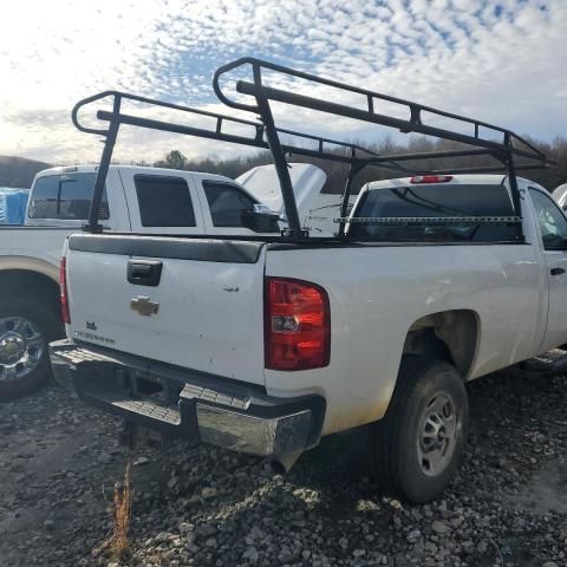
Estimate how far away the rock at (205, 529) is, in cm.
292.0
